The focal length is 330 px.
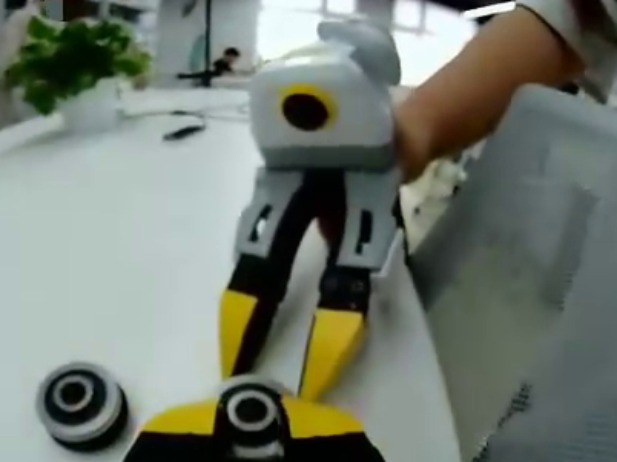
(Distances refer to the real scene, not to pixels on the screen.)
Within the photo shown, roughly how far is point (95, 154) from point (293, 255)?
455mm

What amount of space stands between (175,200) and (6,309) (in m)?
0.20

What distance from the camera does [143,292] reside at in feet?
0.62

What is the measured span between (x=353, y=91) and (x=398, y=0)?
17.351 feet

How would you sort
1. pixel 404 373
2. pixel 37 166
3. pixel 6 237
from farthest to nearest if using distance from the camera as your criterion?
pixel 37 166 → pixel 6 237 → pixel 404 373

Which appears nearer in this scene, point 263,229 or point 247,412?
point 247,412

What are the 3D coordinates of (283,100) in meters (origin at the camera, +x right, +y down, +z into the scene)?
(-0.010, -0.063, 0.149)

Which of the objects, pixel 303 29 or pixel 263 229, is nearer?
pixel 263 229

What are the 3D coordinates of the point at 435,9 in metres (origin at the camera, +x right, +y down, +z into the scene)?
(2.139, -3.380, 3.939)

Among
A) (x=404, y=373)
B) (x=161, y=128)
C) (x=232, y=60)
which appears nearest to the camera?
(x=404, y=373)

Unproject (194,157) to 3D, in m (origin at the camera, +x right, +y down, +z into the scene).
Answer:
(-0.166, -0.112, 0.454)

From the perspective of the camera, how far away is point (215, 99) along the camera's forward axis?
1.15 metres

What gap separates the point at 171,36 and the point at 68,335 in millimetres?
5012

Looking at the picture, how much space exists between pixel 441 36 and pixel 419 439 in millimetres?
5452

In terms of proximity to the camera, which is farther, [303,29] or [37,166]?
[303,29]

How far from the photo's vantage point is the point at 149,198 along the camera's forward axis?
31.4 cm

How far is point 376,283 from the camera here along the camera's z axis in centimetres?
15.5

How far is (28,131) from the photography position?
0.68 m

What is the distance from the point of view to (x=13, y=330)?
13.3 centimetres

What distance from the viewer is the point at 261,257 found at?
0.554 feet

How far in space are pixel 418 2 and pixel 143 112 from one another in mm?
4962

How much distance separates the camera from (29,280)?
0.17 m

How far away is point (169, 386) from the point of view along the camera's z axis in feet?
0.45
